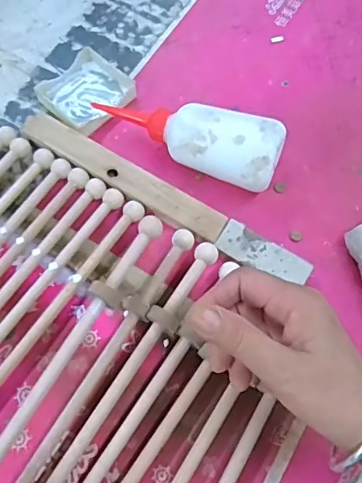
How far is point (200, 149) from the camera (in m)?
0.408
